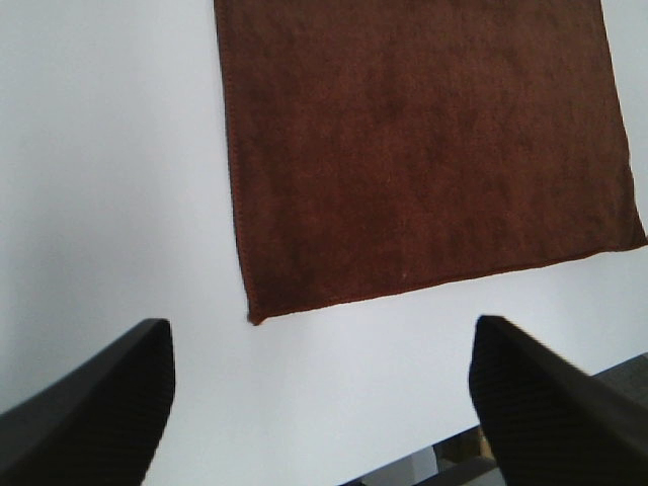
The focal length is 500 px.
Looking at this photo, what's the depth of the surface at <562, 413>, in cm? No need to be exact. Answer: 8
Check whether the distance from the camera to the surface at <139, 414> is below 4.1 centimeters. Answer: No.
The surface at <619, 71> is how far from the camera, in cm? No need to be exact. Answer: 42
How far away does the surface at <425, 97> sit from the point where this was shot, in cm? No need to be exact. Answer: 31
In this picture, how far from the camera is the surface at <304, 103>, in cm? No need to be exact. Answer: 27
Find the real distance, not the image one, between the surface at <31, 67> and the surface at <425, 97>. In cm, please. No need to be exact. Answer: 21
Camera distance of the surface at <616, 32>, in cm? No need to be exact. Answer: 42
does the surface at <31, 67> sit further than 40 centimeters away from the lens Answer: No.
